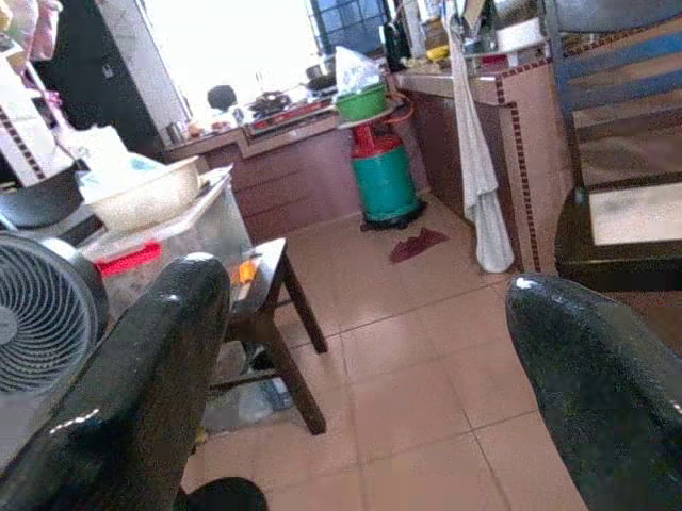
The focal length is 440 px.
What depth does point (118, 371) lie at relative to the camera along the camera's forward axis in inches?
2.37

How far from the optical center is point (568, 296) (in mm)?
83

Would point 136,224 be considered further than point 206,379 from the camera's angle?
Yes

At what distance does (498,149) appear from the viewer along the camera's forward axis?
4.027 feet

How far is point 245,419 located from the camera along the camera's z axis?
4.100ft

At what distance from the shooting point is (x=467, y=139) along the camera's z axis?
4.231 ft

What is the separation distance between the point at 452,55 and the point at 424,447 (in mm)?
1048

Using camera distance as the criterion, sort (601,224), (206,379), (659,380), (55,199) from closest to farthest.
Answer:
1. (659,380)
2. (206,379)
3. (601,224)
4. (55,199)

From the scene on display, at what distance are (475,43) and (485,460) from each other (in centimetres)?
104.9

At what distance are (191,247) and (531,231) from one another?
2.918 feet

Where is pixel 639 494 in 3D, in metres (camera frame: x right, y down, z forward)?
(0.043, 0.036, 0.064)

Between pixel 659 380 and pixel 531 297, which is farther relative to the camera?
pixel 531 297

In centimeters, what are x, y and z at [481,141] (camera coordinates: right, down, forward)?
(39.4, -33.1, 127.1)

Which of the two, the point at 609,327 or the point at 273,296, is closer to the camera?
the point at 609,327

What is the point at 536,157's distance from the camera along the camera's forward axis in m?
1.110

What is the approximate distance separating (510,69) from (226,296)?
112.4cm

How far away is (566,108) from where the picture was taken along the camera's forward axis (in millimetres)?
972

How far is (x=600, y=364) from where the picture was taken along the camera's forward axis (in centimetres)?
7.0

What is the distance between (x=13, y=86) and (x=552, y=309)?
1.284m

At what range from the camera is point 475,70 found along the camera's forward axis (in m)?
1.198

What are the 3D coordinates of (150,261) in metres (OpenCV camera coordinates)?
(-0.399, 0.015, 0.879)

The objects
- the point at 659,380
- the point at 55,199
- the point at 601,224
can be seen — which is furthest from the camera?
the point at 55,199

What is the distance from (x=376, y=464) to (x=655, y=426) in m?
1.059
